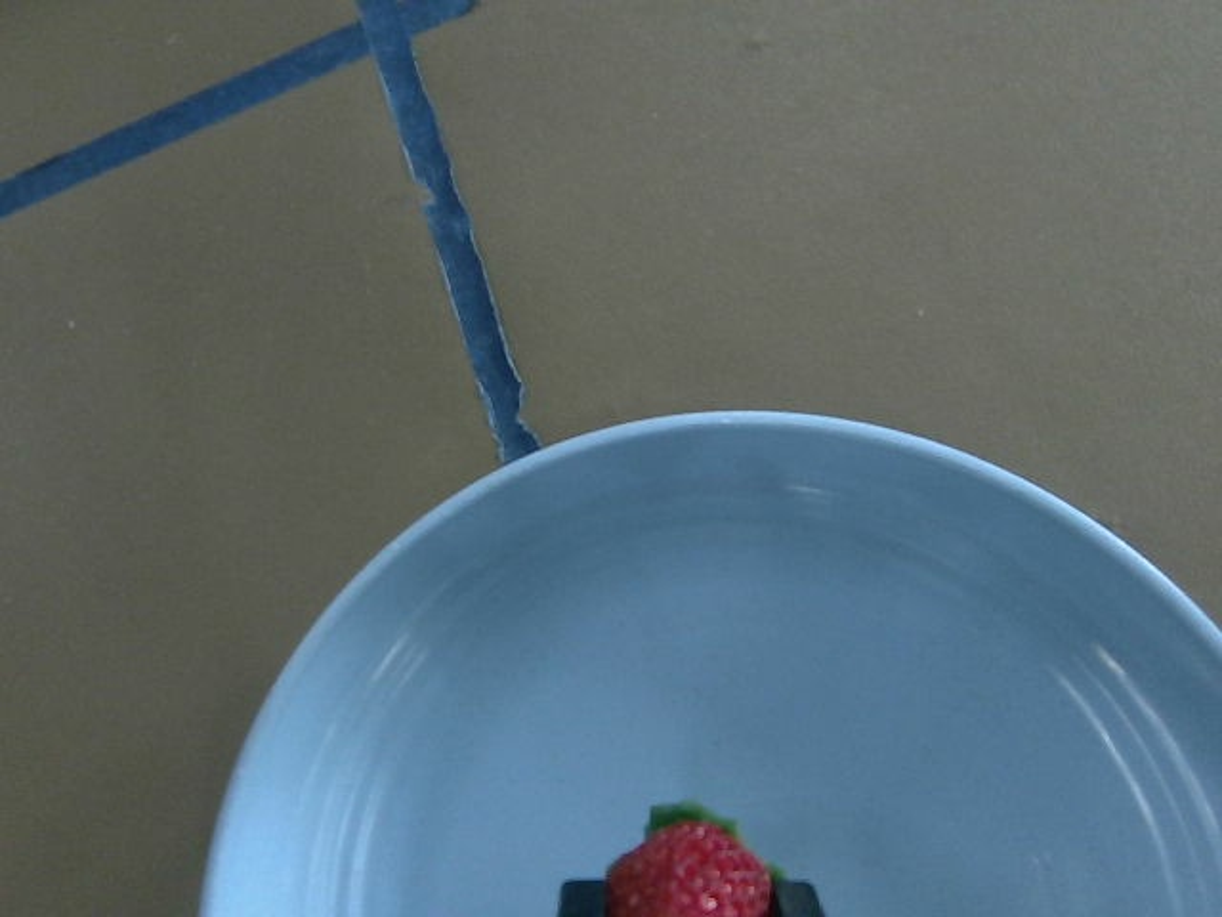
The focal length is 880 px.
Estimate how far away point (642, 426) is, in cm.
16.3
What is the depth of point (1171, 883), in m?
0.157
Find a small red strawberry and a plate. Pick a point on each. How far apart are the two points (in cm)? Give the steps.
Small red strawberry: at (694, 870), depth: about 14.6 cm
Plate: at (829, 629), depth: about 17.4 cm
Difference in the image plane: about 4.5 cm
Depth difference = 17.4 - 14.6 = 2.8 cm
Distance = sqrt(difference in the image plane^2 + depth difference^2) = sqrt(4.5^2 + 2.8^2) = 5.3 cm
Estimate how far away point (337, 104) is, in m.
0.213
